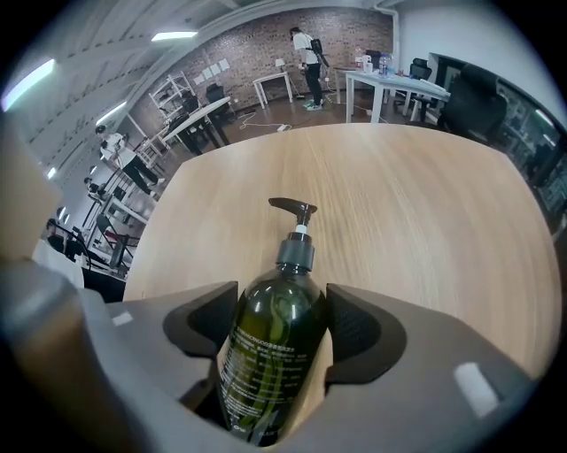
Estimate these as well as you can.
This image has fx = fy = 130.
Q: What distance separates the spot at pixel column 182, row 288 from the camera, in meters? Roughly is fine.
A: 0.13 meters
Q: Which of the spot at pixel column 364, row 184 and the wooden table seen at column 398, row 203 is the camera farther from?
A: the spot at pixel column 364, row 184
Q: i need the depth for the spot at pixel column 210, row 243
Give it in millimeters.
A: 152 millimeters
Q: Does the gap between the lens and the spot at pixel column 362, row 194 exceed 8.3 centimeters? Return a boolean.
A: true
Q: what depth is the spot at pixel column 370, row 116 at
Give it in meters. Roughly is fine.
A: 1.50 meters
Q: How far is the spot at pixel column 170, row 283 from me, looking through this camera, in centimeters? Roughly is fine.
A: 14 centimeters
